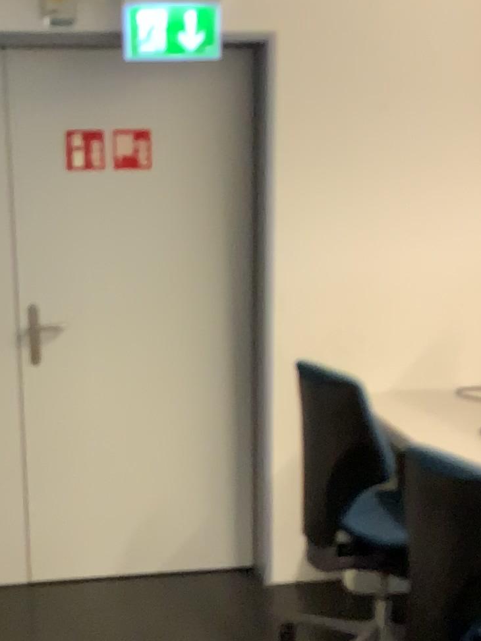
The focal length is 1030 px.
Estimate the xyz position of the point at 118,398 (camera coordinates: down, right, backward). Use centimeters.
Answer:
(30, -46, -391)

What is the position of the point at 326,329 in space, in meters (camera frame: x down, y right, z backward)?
(0.03, 0.32, -3.85)

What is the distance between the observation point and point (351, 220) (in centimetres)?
380

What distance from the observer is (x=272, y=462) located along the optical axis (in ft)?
13.1

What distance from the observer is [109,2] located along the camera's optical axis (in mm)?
3406

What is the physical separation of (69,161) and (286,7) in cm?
93

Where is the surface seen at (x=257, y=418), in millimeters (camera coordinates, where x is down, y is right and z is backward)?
(381, 65, -4032)

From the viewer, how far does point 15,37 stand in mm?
3609

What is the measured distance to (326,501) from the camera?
3.09m

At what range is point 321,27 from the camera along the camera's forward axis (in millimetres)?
3671

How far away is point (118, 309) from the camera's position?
3864 mm

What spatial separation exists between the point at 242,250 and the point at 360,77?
0.75 metres

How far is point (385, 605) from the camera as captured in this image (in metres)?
3.55

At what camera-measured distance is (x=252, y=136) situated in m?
3.87
